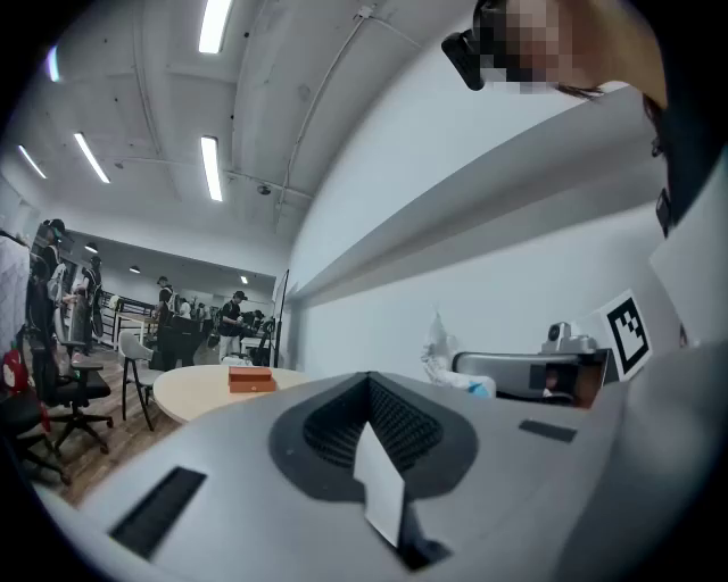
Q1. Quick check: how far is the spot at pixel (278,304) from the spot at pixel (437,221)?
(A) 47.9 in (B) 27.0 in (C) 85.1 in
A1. (C) 85.1 in

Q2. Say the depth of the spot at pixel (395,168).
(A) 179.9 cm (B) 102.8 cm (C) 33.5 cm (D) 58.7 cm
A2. (D) 58.7 cm

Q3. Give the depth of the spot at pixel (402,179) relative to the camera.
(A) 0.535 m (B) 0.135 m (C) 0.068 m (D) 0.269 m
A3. (A) 0.535 m

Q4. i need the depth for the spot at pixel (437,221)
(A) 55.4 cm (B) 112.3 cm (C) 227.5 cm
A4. (A) 55.4 cm

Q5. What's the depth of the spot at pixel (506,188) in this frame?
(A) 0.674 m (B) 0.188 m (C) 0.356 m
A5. (C) 0.356 m

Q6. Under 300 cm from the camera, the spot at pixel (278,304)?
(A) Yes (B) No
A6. (A) Yes

